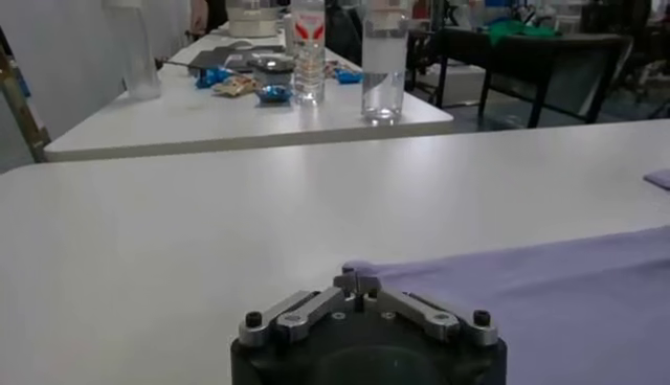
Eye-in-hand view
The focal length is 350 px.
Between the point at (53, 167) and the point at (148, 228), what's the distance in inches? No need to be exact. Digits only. 8
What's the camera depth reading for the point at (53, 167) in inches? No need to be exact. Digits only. 15
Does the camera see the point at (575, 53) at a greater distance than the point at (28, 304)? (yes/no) yes
